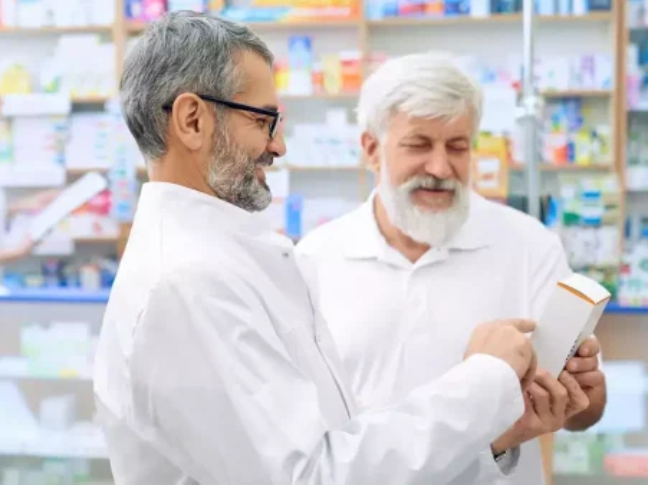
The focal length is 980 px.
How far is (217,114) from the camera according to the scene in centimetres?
127

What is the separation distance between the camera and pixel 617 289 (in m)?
3.67

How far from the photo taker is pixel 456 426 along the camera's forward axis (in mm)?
1159

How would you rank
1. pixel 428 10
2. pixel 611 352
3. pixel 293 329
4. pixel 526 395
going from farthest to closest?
pixel 428 10 → pixel 611 352 → pixel 526 395 → pixel 293 329

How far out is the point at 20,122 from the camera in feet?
19.7

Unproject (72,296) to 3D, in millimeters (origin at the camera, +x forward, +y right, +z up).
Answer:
(3223, -828, -177)

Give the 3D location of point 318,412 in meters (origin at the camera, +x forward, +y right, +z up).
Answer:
(1.15, -0.01, -0.20)

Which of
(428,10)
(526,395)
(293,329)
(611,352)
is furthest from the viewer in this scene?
(428,10)

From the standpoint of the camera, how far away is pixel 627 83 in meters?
5.82

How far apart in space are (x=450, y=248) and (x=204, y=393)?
1041mm

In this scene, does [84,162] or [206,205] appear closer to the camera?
[206,205]

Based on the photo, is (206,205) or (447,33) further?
(447,33)

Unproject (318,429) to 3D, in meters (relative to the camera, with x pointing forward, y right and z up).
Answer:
(1.14, -0.01, -0.22)

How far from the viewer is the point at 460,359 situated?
6.48 ft

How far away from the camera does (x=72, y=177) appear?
6.10m

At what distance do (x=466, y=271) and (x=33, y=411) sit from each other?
1974 millimetres

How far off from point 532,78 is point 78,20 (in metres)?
3.46

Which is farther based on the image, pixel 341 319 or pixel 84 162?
pixel 84 162

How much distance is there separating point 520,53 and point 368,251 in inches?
166

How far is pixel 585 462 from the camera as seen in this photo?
313cm

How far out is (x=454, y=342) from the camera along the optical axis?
1.97 m

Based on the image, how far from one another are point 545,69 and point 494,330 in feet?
15.6

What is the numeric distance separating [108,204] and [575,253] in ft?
10.1
